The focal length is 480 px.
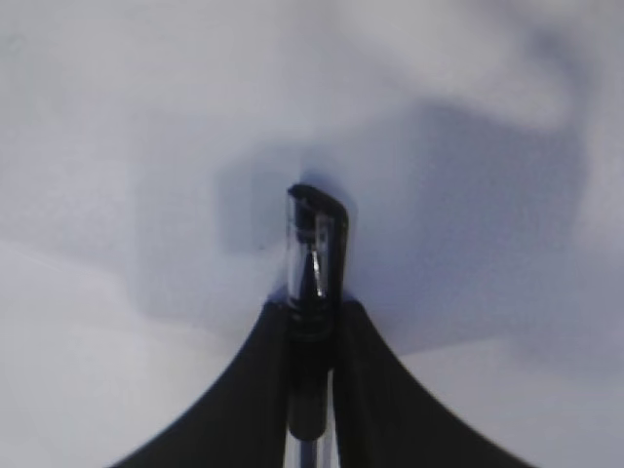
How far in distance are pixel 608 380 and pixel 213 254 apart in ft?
0.34

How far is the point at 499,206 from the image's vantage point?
0.10m

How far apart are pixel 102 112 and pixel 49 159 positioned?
0.056 ft

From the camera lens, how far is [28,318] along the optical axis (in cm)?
12.2

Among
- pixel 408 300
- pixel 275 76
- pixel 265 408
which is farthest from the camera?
pixel 408 300

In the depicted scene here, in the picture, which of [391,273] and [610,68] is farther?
[391,273]

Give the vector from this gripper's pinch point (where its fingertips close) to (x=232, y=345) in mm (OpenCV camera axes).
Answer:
(-20, 8, 2)

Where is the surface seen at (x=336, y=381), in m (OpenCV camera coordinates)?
(0.005, 0.035, 0.100)

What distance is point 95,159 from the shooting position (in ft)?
0.34

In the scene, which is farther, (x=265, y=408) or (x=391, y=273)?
(x=391, y=273)

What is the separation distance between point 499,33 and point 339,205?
4.5cm

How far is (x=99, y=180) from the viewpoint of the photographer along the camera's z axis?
0.10 m

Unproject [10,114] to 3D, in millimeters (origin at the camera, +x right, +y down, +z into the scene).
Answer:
(-63, -21, 100)

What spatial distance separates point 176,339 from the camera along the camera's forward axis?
0.12 m

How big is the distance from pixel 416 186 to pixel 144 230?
0.06 meters

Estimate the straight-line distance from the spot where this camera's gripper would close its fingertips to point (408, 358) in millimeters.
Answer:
27

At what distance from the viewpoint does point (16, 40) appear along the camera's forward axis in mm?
93

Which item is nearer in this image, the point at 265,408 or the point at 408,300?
the point at 265,408

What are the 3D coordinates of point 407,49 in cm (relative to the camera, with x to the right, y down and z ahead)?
(1.8, -3.1, 9.1)

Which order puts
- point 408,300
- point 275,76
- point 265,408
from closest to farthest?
point 265,408 → point 275,76 → point 408,300

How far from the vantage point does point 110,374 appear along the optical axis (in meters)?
0.13

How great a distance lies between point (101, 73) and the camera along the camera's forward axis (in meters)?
0.10

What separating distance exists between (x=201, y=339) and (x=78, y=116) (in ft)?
0.20

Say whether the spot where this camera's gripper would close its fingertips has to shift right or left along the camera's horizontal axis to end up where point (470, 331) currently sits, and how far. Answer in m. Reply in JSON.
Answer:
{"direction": "right", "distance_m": 0.039}

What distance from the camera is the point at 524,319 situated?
116mm

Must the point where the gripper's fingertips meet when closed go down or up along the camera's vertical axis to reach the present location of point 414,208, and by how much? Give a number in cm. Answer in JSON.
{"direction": "up", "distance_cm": 2.7}

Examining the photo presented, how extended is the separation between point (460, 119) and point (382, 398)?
0.06m
